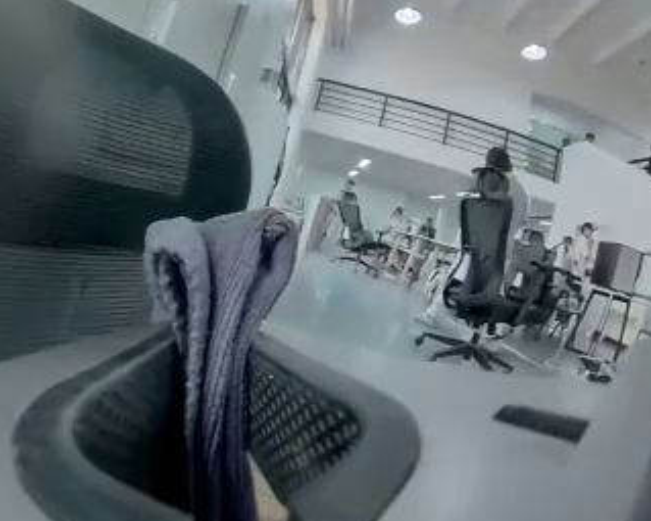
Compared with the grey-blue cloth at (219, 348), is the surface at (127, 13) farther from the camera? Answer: Yes
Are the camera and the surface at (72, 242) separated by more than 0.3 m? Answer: No
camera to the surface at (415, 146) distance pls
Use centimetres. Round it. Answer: The camera is 673 cm from the surface at (415, 146).
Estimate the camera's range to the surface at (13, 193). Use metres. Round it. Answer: I'd estimate 0.11 m.
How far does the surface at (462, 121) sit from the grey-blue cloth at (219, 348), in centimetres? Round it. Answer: The distance is about 773 cm.
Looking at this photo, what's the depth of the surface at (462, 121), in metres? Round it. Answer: Estimated at 6.56 m.
